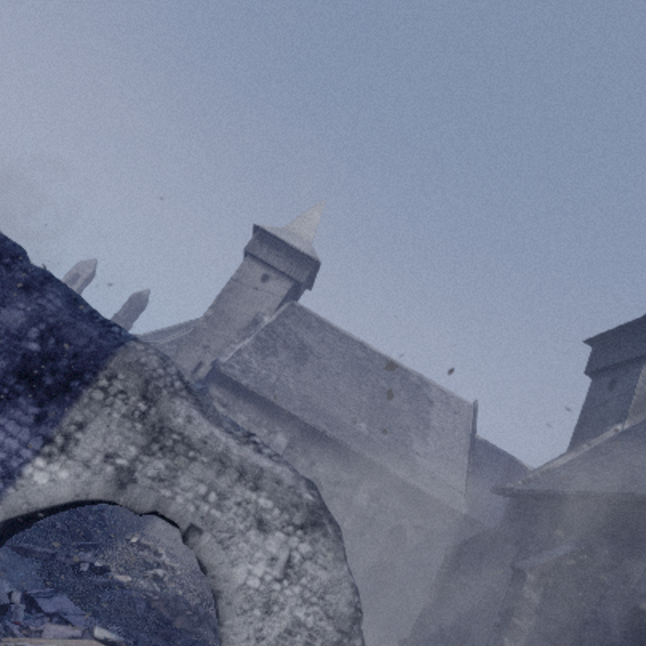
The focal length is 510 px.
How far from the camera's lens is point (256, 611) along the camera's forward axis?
5.24m

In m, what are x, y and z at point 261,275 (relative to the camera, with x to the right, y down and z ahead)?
(-3.33, -2.79, 28.81)

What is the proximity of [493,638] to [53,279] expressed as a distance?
432 inches

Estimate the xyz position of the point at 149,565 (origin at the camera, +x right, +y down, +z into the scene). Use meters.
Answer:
(-5.13, 7.17, 16.58)

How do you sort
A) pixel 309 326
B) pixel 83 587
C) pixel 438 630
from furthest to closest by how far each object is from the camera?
1. pixel 309 326
2. pixel 438 630
3. pixel 83 587

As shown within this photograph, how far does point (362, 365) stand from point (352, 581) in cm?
2319

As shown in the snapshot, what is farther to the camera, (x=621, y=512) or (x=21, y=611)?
(x=621, y=512)

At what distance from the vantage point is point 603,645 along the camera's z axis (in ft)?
32.3

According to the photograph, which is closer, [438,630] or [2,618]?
[2,618]

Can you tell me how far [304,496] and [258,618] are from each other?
1.14 metres

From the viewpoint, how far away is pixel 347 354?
94.4 ft

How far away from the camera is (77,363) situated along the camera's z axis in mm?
5978

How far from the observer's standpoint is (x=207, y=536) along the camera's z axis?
5.45 meters

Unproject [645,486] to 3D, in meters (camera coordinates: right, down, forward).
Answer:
(6.94, 3.46, 10.85)

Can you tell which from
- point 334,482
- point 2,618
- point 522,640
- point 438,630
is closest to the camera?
point 2,618

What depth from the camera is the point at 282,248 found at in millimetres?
29285

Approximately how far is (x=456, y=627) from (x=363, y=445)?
32.5 feet

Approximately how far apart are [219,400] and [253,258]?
8759mm

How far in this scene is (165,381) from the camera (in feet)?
19.9

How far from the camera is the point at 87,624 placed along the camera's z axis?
34.0 feet

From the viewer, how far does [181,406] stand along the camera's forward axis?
5930 millimetres

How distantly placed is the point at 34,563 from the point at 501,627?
33.8 feet

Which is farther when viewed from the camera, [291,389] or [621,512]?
[291,389]
